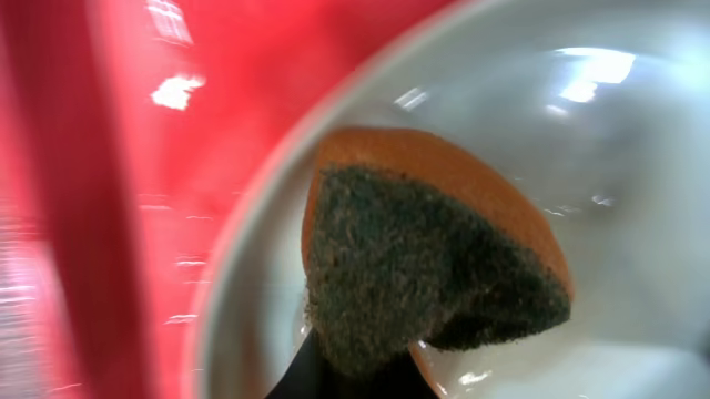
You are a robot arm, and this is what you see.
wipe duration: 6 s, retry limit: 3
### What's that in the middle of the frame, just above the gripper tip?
It's a folded or bent sponge, orange on one side with a dark, rough scrubbing layer.

### Which one is farther, camera-wise: the spot at pixel <432, 251> or the spot at pixel <602, 295>?
the spot at pixel <602, 295>

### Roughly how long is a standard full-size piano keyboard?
A full 88-key piano keyboard is about 1.2 m long.

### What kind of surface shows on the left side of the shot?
It's a shiny red surface with bright reflections on it.

### I want to know how far the orange sponge near <432, 266> is from the camera. [cm]
approx. 7.3 cm

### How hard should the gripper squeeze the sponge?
Gently, it's soft and squashes easily.

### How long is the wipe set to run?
6 s

